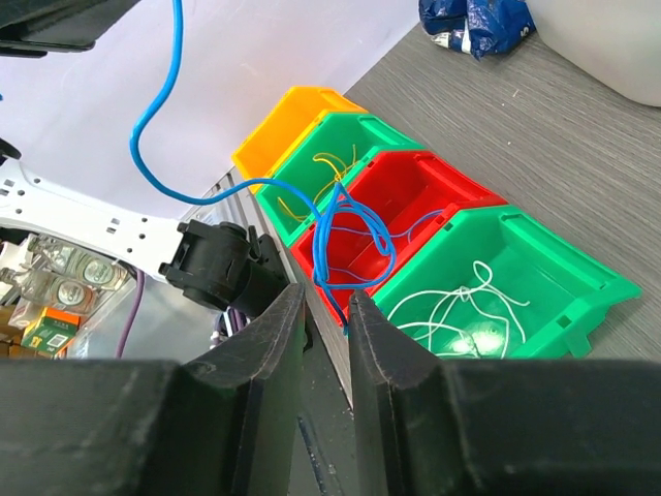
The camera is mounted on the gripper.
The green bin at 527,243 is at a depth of 32.0 centimeters.
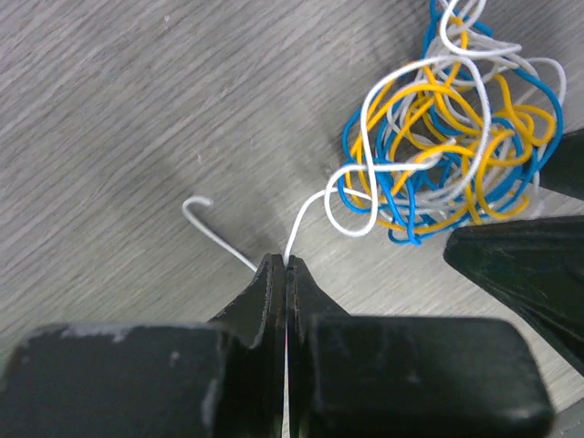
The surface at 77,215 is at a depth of 13.9 centimeters.
